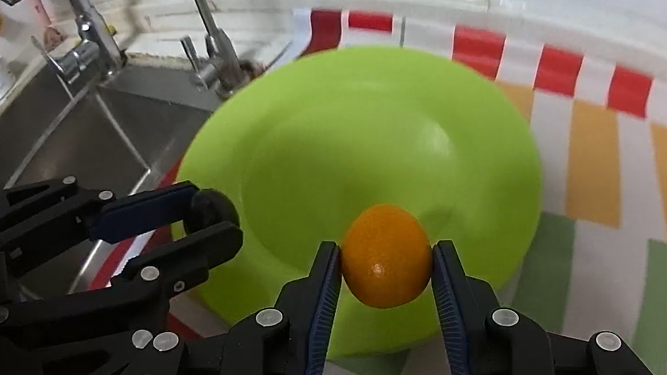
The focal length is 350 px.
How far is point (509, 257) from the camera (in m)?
0.152
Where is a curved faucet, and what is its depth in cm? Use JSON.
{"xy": [223, 71], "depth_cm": 28.6}
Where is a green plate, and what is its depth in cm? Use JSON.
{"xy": [338, 133], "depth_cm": 23.0}
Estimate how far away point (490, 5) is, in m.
0.258
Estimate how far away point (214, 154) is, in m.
0.214
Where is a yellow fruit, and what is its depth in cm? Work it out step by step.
Pixel: (385, 244)
Opposite edges: (341, 256), (431, 256)
Size in pixels = 431 - 341 = 90 px
Real size ≈ 3.1 cm
Depth = focal length * real size / size in pixels = 350 * 3.1 / 90 = 12.1 cm
